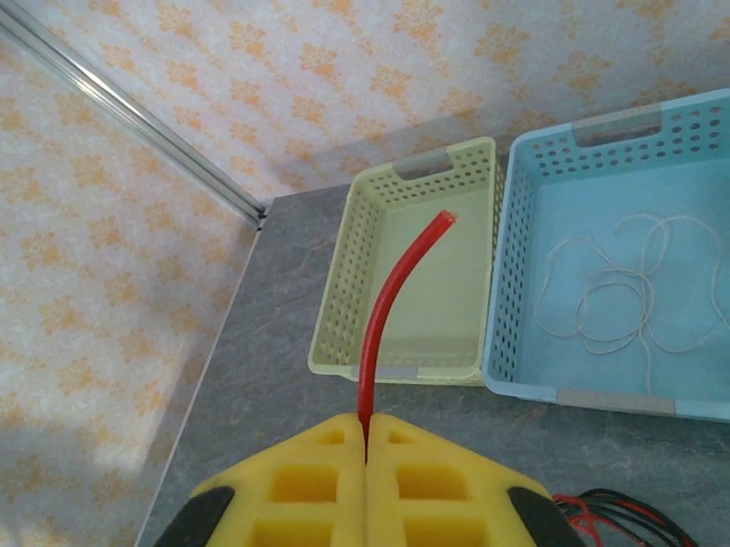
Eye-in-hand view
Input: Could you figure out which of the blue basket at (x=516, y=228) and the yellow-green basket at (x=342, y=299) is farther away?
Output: the yellow-green basket
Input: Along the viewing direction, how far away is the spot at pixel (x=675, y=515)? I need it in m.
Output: 0.346 m
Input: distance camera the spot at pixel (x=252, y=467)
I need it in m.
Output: 0.069 m
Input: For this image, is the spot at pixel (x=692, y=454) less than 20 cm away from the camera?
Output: no
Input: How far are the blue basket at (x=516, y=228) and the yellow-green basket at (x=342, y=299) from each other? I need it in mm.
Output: 228 mm
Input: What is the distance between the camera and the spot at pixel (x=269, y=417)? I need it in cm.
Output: 62.1 cm
